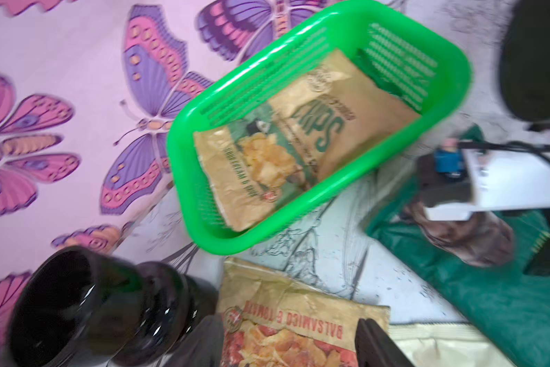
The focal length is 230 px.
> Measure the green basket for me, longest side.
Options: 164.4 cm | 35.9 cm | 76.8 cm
35.9 cm
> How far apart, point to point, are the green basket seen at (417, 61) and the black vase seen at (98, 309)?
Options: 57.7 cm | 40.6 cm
40.6 cm
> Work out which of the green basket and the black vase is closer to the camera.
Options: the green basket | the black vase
the black vase
